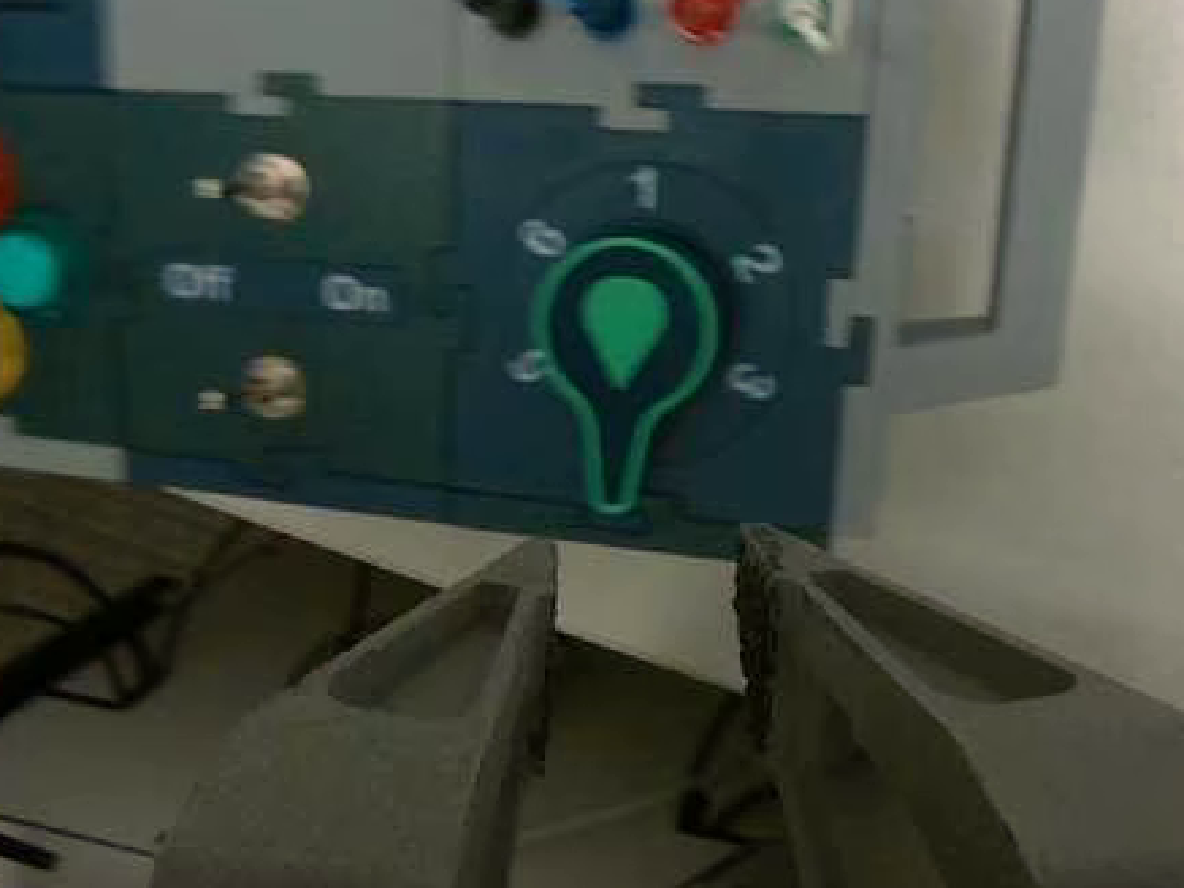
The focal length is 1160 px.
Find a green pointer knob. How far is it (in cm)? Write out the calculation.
Position in the image: (624, 301)
Edge pixels: (559, 393), (719, 340)
Size in the image = √((719 − 559)² + (393 − 340)²) = 169 px
Physical size ≈ 3.9 cm
Depth = focal length × physical size / size in the image = 1160 × 3.9 / 169 = 26.8 cm
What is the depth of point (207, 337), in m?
0.31
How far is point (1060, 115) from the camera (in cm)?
24.9
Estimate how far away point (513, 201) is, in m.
0.28
